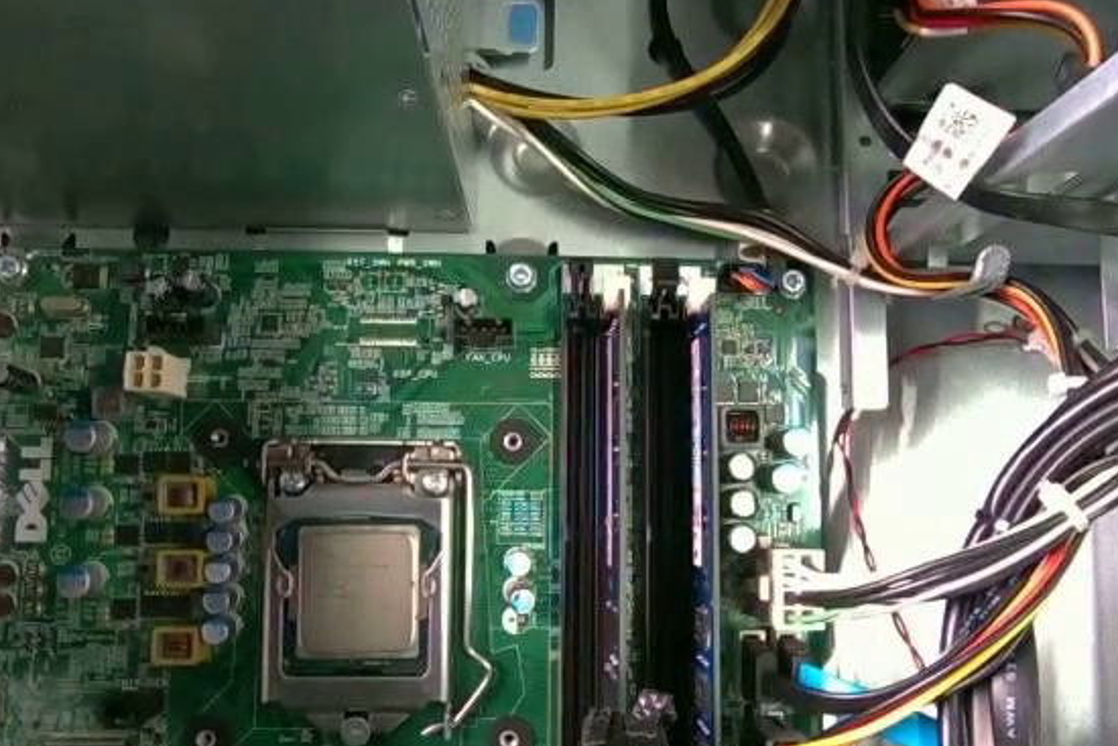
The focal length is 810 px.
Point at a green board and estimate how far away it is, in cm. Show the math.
Pixel: (330, 346)
Edge pixels: (21, 577), (555, 577)
Size in the image = 555 - 21 = 534 px
Physical size: about 13.5 cm
Distance from the camera = focal length * physical size / size in the image = 810 * 13.5 / 534 = 20.5 cm
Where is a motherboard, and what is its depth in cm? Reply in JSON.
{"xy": [303, 535], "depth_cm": 19.9}
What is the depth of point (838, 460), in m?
0.222
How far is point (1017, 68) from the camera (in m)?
0.206
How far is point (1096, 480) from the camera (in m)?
0.160
